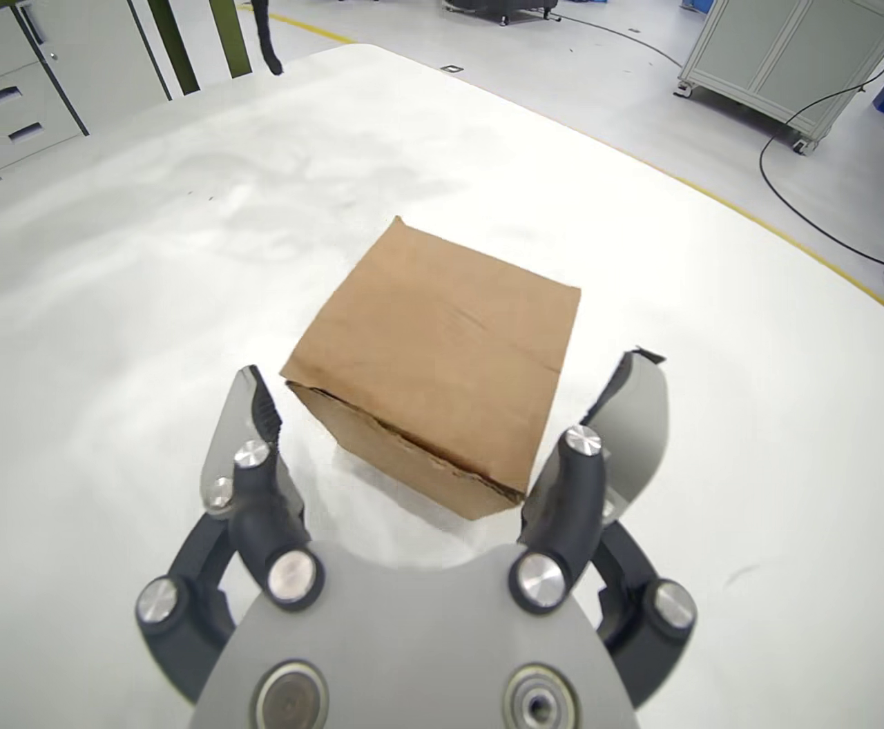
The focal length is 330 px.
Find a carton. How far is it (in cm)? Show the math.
Position in the image: (443, 359)
Endpoints: (313, 320), (549, 414)
Apparent size = sqrt((549 - 313)^2 + (414 - 320)^2) = 254 px
Actual size: about 7.1 cm
Depth = focal length * actual size / apparent size = 330 * 7.1 / 254 = 9.2 cm
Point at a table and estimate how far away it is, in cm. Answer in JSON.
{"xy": [137, 242], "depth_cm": 25.2}
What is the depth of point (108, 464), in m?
0.169
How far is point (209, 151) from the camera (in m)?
0.315
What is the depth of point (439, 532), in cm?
15.9
